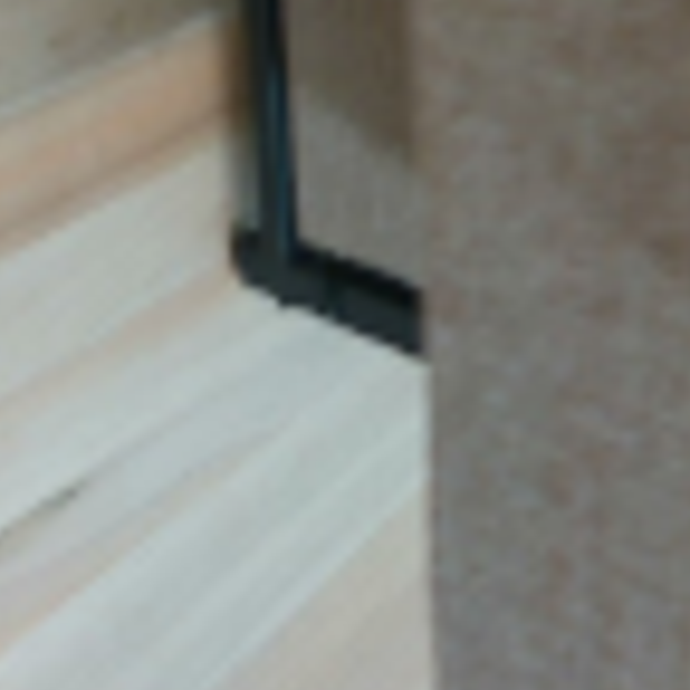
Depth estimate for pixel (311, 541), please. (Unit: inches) 21.2 in
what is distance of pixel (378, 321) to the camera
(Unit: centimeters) 43.8 cm
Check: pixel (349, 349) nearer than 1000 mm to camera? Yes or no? Yes
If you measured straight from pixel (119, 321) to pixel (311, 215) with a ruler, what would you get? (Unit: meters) 0.077 m
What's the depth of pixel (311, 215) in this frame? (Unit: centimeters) 44.3 cm
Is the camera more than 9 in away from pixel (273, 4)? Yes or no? Yes
